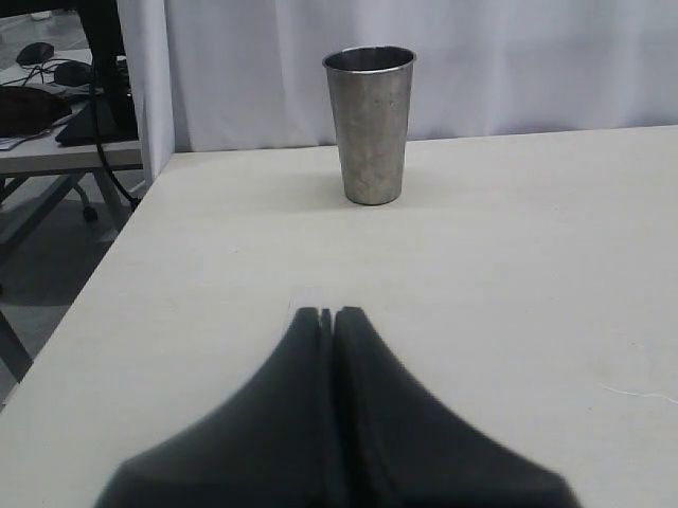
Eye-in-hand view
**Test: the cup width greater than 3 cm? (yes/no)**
yes

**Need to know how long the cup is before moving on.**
roughly 17 cm

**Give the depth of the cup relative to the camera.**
roughly 50 cm

